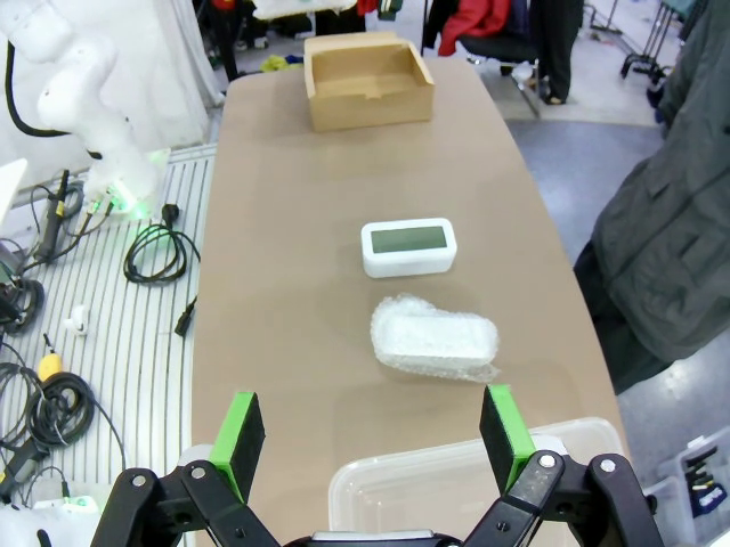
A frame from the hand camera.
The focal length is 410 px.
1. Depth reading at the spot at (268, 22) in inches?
105.0
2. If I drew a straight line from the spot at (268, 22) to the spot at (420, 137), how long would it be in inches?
105.3
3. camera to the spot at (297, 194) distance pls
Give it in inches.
27.9
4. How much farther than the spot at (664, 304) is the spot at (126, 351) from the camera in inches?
5.6
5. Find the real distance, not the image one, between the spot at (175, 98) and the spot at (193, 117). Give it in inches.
6.5
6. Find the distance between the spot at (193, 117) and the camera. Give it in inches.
75.4
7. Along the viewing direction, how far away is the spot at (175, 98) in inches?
69.5
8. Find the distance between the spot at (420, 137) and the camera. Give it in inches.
30.6
